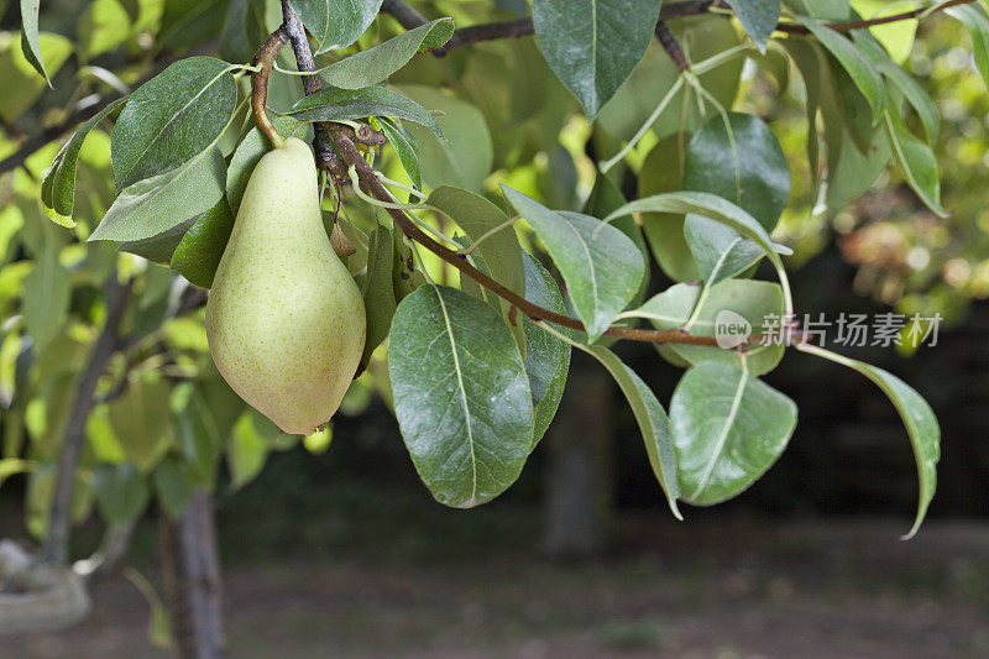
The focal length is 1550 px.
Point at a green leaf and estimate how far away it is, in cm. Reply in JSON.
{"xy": [460, 395], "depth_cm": 58.3}
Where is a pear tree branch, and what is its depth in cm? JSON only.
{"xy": [423, 238], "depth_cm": 58.4}
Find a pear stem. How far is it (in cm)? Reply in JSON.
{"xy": [262, 83], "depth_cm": 59.1}
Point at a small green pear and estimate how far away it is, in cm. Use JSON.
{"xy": [286, 298], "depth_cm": 57.0}
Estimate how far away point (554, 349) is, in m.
0.628
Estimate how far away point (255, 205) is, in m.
0.578
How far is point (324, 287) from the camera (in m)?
0.578
